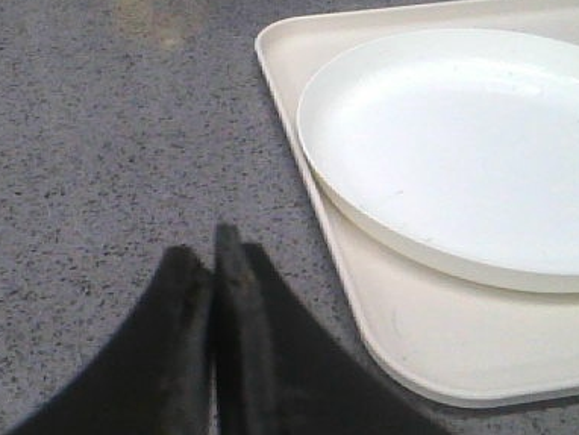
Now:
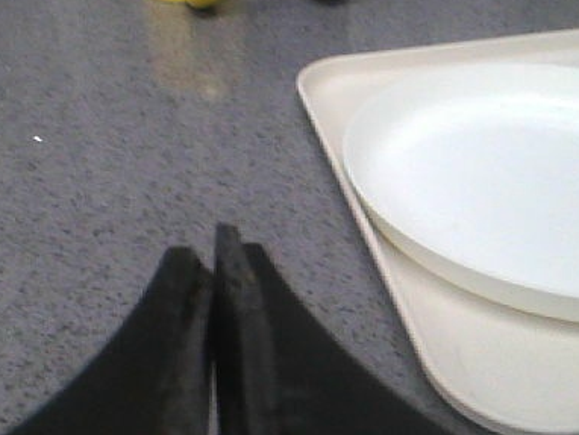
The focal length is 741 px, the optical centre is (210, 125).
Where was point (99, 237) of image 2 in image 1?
[50, 199]
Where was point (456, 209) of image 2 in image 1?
[403, 176]
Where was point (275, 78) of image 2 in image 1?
[233, 34]
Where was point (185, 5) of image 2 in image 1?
out of view
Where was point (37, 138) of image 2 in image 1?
out of view
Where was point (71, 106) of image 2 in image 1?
[25, 61]
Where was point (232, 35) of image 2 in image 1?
out of view
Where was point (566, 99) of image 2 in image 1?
[516, 64]
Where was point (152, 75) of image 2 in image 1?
[108, 29]
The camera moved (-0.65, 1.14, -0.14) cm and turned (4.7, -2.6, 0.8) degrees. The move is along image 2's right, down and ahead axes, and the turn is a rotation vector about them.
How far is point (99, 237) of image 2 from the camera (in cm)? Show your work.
Same point in image 1: (50, 199)
Lens distortion: small
Without the rotation = (50, 199) rotated by (-4.7, 2.6, -0.8) degrees = (85, 262)
Disparity in y = 262 - 237 = 25 px
Pixels from centre = 262 - 125 = 137 px
Depth = (focal length × move down - pixels from centre × move ahead) / disparity = (741 × 1.14 - 137 × (-0.14)) / 25 = (844.74 - (-19.18)) / 25 = 863.92 / 25 = 34.6 cm
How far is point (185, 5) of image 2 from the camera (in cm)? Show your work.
Same point in image 1: out of view, so can't triangulate
Estimated depth ≈ 59.1 cm
